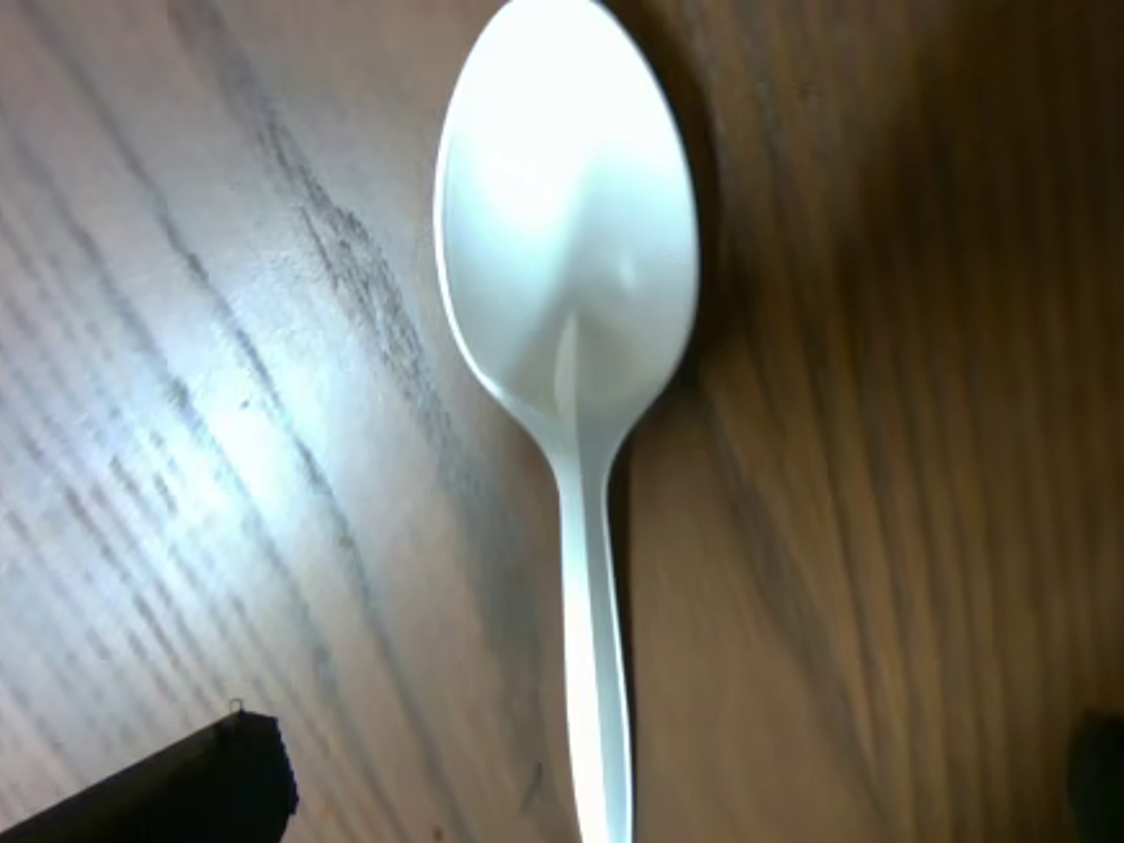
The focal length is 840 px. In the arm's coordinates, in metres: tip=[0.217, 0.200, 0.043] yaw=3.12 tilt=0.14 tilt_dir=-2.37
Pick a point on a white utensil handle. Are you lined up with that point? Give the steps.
White utensil handle: at (596, 694)
Spot straight below the gripper: (633, 533)
Offset right in the picture ≈ -0.007 m
Offset up in the picture ≈ -0.034 m
Picture right, in the arm's axes = (cos(yaw), sin(yaw)) = (cos(3.12), sin(3.12)) = (-1.000, 0.022)
Picture up, in the arm's axes = (-sin(yaw), cos(yaw)) = (-0.022, -1.000)
Move = offset right * picture right + offset up * picture up = -0.007 * (-1.000, 0.022) + (-0.034) * (-0.022, -1.000) = (0.008, 0.034) m
Goal = tip + move = (0.217, 0.200) + (0.008, 0.034) = (0.225, 0.234) m
Length of the move = sqrt(0.008^2 + 0.034^2) = 0.035 m
Lined up (within 0.02 m)? 0.035 >= 0.02, so no
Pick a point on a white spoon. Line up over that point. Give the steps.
White spoon: at (563, 179)
Spot straight below the gripper: (633, 533)
Offset right in the picture ≈ -0.010 m
Offset up in the picture ≈ 0.061 m
Picture right, in the arm's axes = (cos(yaw), sin(yaw)) = (cos(3.12), sin(3.12)) = (-1.000, 0.022)
Picture up, in the arm's axes = (-sin(yaw), cos(yaw)) = (-0.022, -1.000)
Move = offset right * picture right + offset up * picture up = -0.010 * (-1.000, 0.022) + 0.061 * (-0.022, -1.000) = (0.009, -0.061) m
Goal = tip + move = (0.217, 0.200) + (0.009, -0.061) = (0.226, 0.139) m
Length of the move = sqrt(0.009^2 + (-0.061)^2) = 0.062 m
Lined up to begin with (within 0.02 m)? 0.062 >= 0.02, so no
